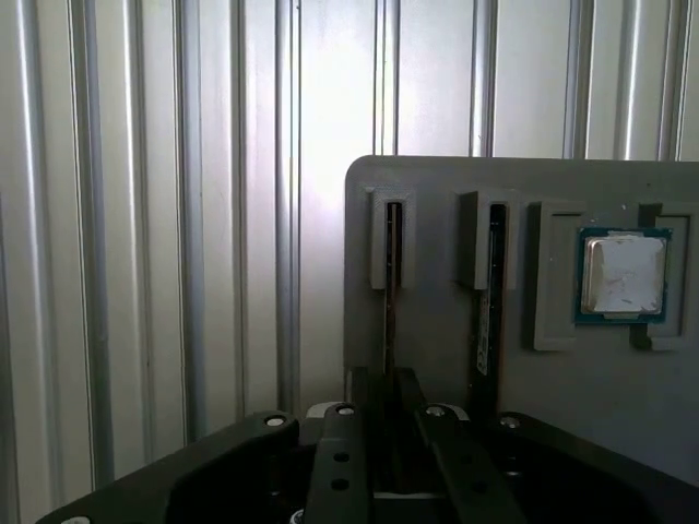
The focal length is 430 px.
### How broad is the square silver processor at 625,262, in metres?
0.032 metres

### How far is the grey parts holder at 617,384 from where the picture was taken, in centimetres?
17.7 centimetres

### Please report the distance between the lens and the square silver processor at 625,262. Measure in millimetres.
160 millimetres

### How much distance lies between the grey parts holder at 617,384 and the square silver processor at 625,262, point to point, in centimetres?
5.4 centimetres

